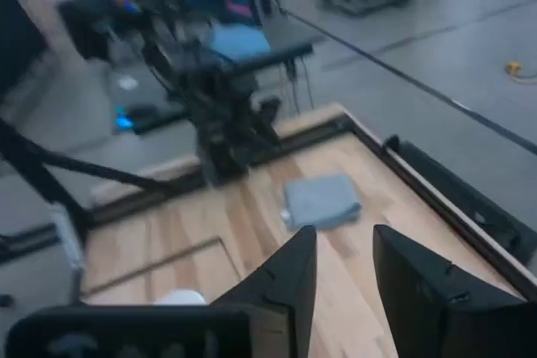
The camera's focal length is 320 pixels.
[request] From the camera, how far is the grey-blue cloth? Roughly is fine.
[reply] approximately 73 centimetres
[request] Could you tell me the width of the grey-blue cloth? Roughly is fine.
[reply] approximately 16 centimetres
